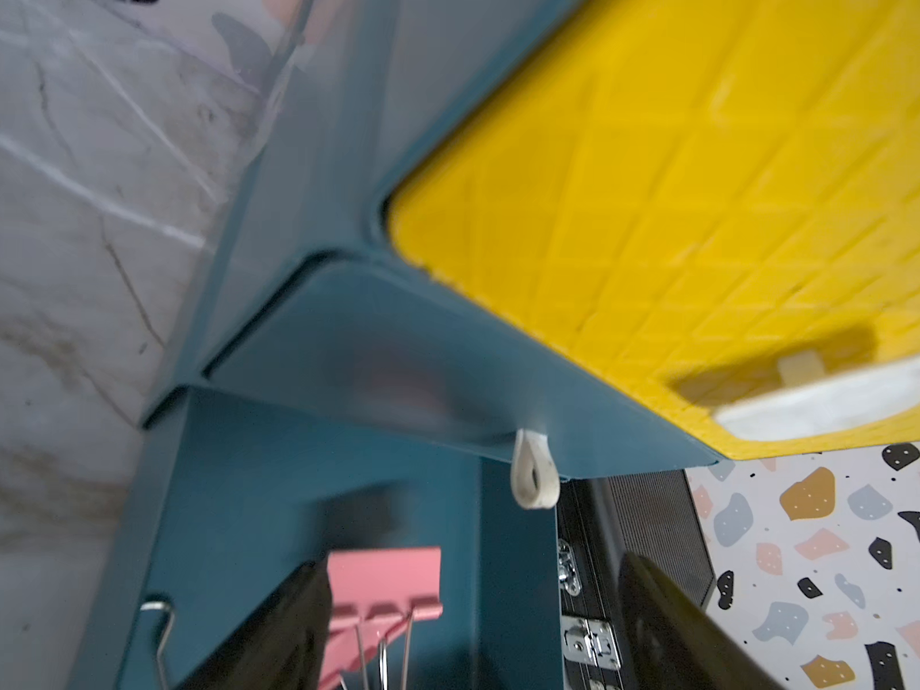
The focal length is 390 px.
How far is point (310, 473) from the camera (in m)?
0.178
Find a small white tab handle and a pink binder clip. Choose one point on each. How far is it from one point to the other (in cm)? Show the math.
Small white tab handle: at (534, 475), depth ~ 12.2 cm
Pink binder clip: at (384, 583), depth ~ 16.1 cm
Difference in the image plane ~ 7.7 cm
Depth difference = 16.1 - 12.2 = 3.9 cm
Straight-line distance = sqrt(difference in the image plane**2 + depth difference**2) = sqrt(7.7**2 + 3.9**2) = 8.6 cm
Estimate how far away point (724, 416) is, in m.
0.078
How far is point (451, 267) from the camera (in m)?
0.054
